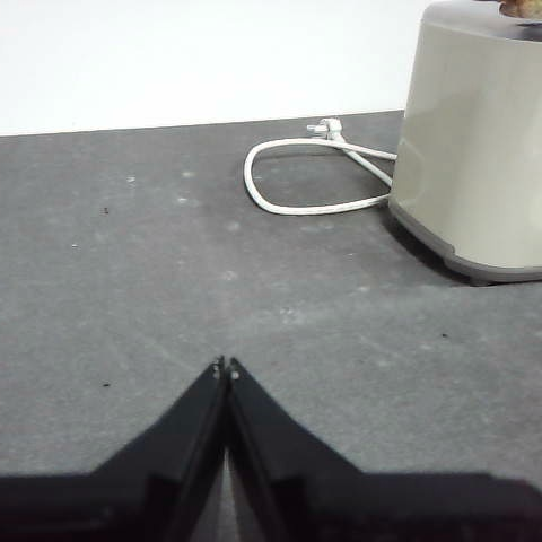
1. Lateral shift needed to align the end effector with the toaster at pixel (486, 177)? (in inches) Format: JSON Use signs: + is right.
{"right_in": 6.8}
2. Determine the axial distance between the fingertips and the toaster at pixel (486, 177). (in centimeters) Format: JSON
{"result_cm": 22.8}
